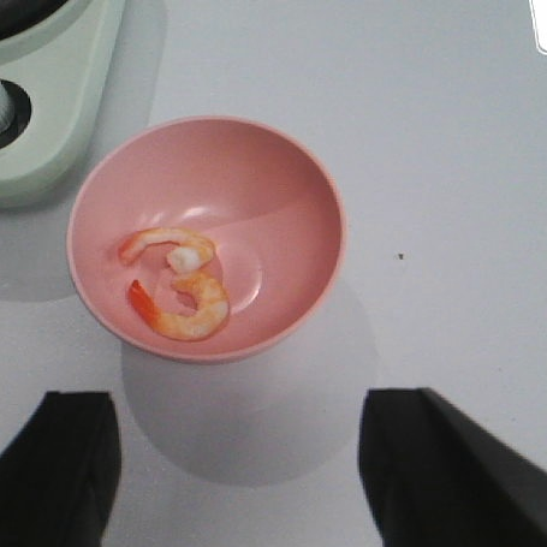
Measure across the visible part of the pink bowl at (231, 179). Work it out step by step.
Physical size ~ 13.3 cm
Edges: (67, 239), (344, 239)
Apparent size = 344 - 67 = 277 px
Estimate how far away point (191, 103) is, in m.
0.397
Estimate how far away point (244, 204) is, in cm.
34.1
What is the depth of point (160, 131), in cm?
31.3
